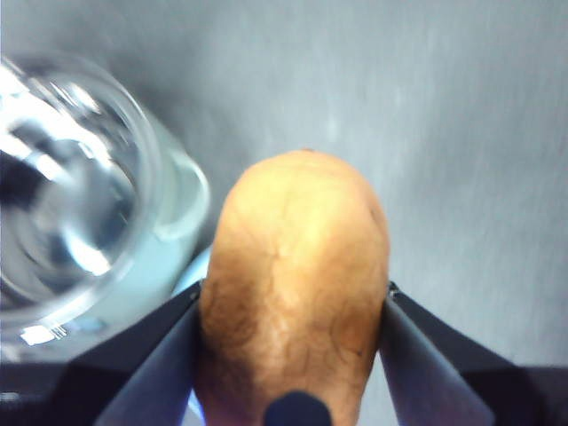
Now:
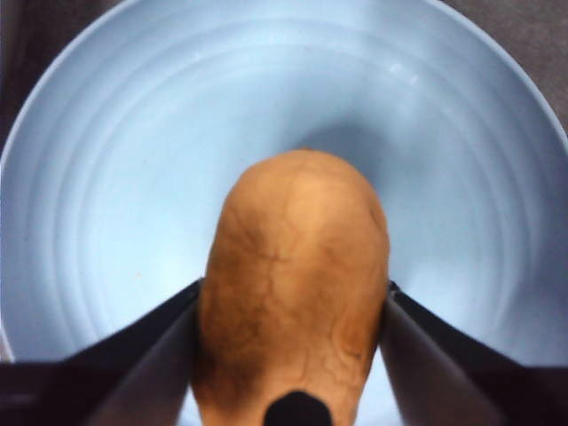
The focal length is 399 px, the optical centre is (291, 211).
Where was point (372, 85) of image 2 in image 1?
hidden
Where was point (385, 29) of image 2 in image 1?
hidden
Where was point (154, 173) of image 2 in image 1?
hidden
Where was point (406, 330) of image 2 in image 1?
on the gripper
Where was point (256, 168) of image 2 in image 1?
moved
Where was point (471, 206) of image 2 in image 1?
hidden
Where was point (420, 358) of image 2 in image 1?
on the gripper
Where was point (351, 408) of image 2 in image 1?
moved
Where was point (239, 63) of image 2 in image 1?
hidden
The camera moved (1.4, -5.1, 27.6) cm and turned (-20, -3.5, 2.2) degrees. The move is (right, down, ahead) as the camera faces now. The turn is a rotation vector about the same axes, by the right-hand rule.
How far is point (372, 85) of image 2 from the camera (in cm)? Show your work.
Same point in image 1: hidden, so can't triangulate
Depth by eye ~ 13.6 cm
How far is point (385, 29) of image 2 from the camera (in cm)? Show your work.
Same point in image 1: hidden, so can't triangulate
Depth by eye ~ 12.4 cm
